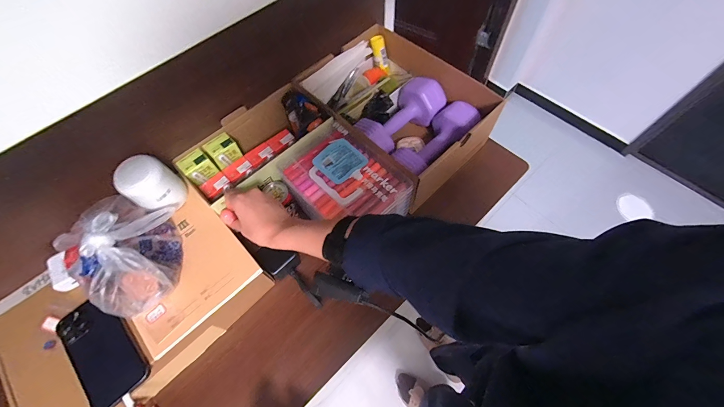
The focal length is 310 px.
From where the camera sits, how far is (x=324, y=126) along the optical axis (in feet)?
1.93

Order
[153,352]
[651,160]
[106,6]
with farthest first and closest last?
[651,160]
[106,6]
[153,352]

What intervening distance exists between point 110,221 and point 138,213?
2.84 inches

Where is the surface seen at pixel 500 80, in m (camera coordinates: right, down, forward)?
(0.925, -0.821, 2.067)

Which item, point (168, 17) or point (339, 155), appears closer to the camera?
point (339, 155)

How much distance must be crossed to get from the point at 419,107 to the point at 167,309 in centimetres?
59.7

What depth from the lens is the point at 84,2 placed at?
572mm

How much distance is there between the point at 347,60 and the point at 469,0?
1.44m

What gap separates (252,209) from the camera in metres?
0.46

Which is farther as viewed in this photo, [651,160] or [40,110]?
[651,160]

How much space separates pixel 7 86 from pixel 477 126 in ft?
2.69

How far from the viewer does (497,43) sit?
1.85 meters

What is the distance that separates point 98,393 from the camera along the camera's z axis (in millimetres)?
425

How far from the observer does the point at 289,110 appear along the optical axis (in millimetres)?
681

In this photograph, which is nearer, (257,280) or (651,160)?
(257,280)

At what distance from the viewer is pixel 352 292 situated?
0.38 m

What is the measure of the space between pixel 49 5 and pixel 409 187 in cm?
70.3

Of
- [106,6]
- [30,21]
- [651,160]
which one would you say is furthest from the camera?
[651,160]

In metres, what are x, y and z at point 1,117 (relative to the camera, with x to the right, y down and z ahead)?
(-0.576, -0.137, 0.495)

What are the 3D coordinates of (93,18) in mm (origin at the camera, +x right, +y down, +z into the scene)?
(-510, -350, 587)

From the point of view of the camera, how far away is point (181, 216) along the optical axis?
0.55 metres

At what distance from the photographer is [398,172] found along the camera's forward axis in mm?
541

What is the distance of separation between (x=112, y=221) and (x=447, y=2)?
6.526 ft
